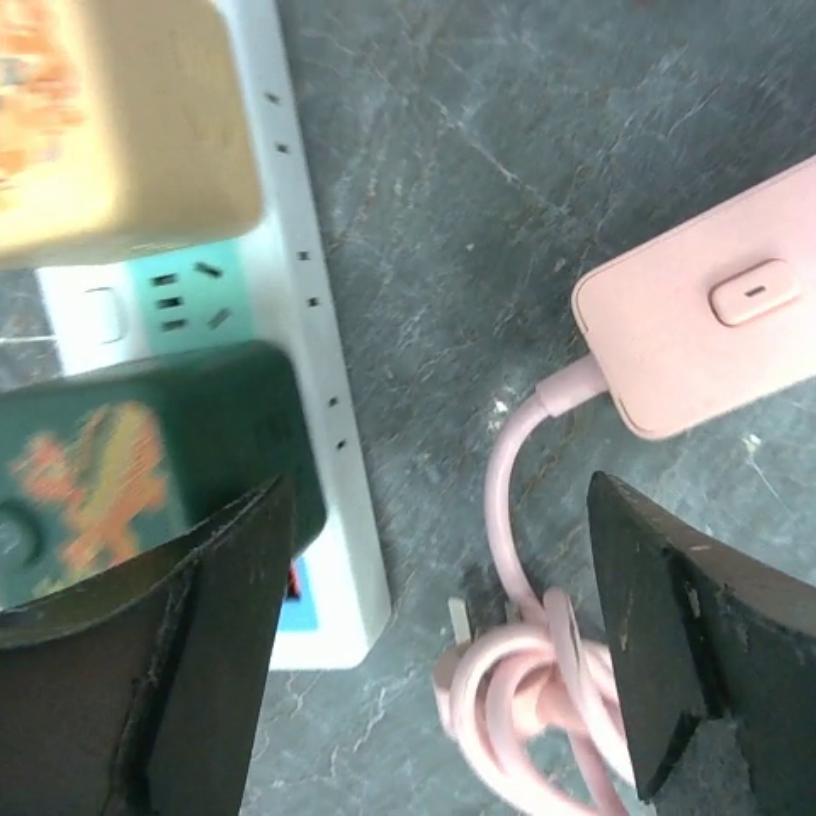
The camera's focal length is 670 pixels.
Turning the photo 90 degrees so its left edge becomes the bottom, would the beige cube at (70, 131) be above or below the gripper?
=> below
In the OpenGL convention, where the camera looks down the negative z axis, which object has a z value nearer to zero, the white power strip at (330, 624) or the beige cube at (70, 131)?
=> the beige cube
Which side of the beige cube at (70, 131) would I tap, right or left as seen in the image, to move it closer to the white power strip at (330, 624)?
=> left
